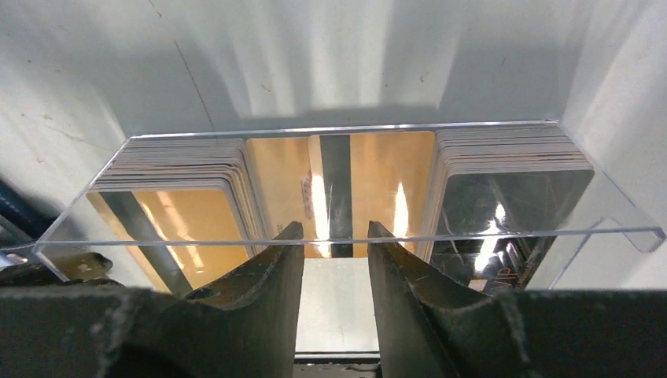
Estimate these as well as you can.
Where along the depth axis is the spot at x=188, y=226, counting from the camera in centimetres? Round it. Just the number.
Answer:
13
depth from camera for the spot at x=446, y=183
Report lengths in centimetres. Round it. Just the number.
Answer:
12
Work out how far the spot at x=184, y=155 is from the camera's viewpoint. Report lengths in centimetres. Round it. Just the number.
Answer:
14
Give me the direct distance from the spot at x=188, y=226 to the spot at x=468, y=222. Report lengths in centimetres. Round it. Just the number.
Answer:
11
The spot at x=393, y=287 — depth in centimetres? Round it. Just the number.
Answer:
8
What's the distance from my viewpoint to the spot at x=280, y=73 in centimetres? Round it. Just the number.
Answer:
13
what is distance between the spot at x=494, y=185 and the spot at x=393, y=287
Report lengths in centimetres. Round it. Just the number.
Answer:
6
